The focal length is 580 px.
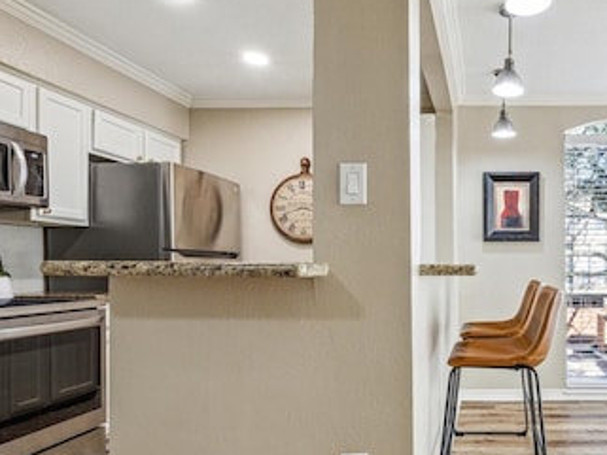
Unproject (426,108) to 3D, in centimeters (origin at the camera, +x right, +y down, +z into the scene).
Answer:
(89, -84, 409)

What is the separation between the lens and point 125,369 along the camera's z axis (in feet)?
5.78

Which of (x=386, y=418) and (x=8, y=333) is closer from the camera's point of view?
(x=386, y=418)

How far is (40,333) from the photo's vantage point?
2846 millimetres

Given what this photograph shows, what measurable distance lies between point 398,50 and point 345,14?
0.18 meters

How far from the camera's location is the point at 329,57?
1.69 metres

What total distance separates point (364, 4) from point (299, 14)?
1612 mm

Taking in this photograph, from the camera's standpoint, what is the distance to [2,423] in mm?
2623

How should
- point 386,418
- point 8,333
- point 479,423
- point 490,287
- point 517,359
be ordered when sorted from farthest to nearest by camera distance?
point 490,287
point 479,423
point 8,333
point 517,359
point 386,418

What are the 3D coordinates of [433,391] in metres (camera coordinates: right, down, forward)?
(0.60, 0.75, 2.53)

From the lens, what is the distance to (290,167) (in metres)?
4.84

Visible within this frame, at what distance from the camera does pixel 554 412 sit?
12.4ft

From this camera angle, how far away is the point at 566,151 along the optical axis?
4.30 meters

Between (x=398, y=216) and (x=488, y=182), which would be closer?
(x=398, y=216)

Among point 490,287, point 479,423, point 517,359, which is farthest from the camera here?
point 490,287

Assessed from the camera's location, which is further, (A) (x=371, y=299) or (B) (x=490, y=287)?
(B) (x=490, y=287)

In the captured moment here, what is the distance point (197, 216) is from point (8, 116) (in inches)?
49.1

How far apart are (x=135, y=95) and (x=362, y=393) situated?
3235 millimetres

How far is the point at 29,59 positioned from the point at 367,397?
2.69 m

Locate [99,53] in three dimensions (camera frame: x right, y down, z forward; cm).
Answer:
(-117, -103, 389)

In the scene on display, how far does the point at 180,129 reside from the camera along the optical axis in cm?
486

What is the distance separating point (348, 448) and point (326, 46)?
1142mm

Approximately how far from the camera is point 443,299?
2999 millimetres
